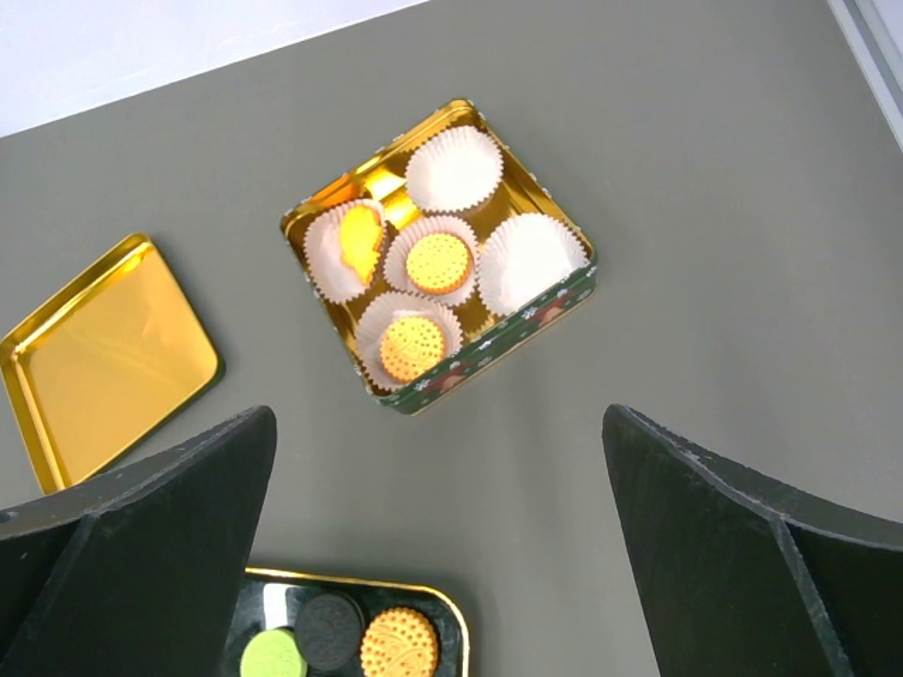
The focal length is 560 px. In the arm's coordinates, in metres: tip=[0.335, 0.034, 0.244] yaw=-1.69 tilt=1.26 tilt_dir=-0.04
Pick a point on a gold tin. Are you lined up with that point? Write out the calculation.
Gold tin: pixel (558, 303)
Spot straight below the gripper: (530, 502)
Error right in the image ≈ 0.029 m
Error up in the image ≈ 0.122 m
Image right, in the arm's axes = (cos(yaw), sin(yaw)) = (cos(-1.69), sin(-1.69)) = (-0.119, -0.993)
Image up, in the arm's axes = (-sin(yaw), cos(yaw)) = (0.993, -0.119)
Move = error right * image right + error up * image up = 0.029 * (-0.119, -0.993) + 0.122 * (0.993, -0.119) = (0.118, -0.043) m
Goal = tip + move = (0.335, 0.034) + (0.118, -0.043) = (0.453, -0.009) m
Length of the move = sqrt(0.118^2 + (-0.043)^2) = 0.126 m
Lined up (within 0.02 m)? 0.126 >= 0.02, so no
